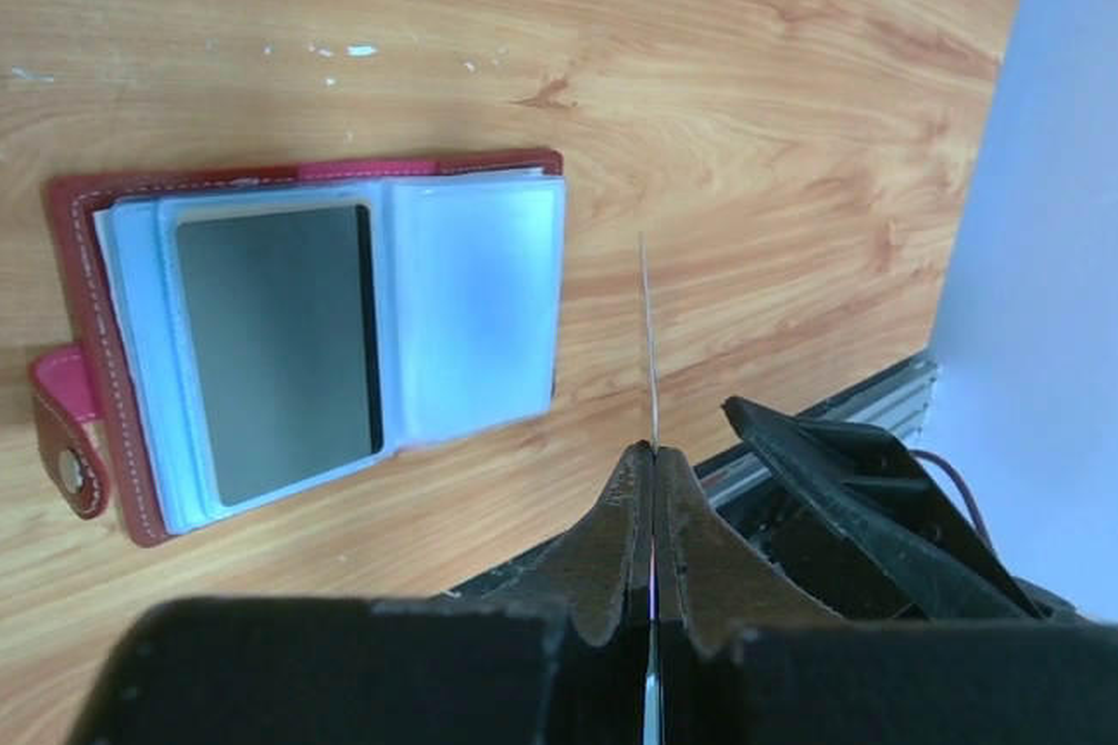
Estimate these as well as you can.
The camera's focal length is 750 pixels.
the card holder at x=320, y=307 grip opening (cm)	9.6
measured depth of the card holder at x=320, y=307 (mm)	221
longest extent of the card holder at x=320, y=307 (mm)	153
